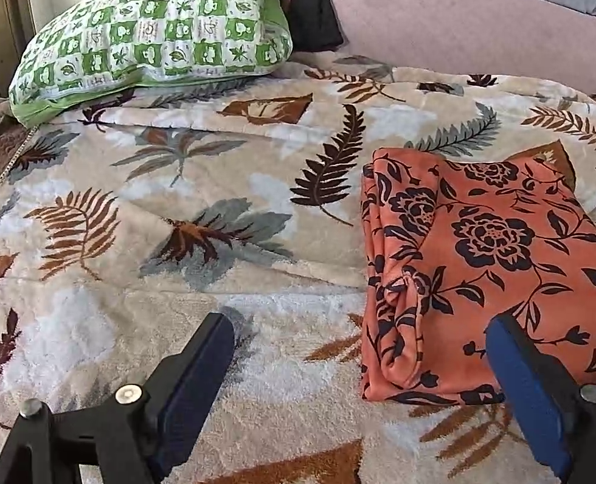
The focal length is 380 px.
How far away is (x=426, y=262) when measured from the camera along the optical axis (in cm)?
26.9

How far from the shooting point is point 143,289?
1.014 ft

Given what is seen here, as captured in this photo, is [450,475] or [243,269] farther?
[243,269]

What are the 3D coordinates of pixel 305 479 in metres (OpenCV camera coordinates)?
(-0.001, 0.154, 0.207)

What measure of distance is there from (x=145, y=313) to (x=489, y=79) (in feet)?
2.159

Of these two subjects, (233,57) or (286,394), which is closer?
(286,394)

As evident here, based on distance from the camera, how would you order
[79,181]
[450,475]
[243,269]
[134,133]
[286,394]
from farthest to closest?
1. [134,133]
2. [79,181]
3. [243,269]
4. [286,394]
5. [450,475]

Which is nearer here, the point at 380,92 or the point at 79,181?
the point at 79,181

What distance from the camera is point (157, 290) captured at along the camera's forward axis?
12.15 inches

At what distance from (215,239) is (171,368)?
0.267 metres

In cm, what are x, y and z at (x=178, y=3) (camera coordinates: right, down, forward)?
(-19.9, -35.6, 46.8)

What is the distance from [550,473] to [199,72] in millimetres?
634

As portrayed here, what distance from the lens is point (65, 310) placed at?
0.921 feet

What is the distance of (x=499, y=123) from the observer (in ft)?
1.604

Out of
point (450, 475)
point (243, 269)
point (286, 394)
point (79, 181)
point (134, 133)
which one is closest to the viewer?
point (450, 475)

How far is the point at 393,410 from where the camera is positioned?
23.5 cm

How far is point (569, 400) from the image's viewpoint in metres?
0.062

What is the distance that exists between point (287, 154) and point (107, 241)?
0.236 meters

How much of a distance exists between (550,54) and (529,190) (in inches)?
17.06

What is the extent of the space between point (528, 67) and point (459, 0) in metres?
0.187

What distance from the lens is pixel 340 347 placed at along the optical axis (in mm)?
275

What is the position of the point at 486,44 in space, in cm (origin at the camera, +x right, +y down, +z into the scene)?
(33.8, -36.8, 55.4)

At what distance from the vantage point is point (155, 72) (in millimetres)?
506
